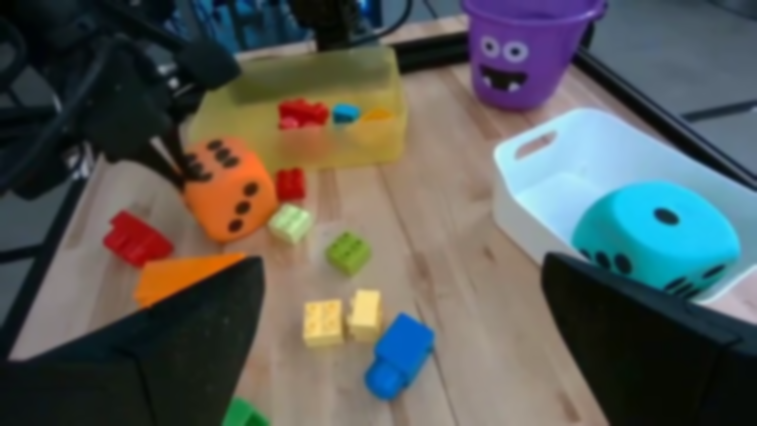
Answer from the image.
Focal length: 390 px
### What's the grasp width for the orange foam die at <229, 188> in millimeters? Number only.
81

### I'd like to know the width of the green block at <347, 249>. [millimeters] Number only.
41

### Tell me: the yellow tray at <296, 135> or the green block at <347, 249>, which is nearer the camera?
green block

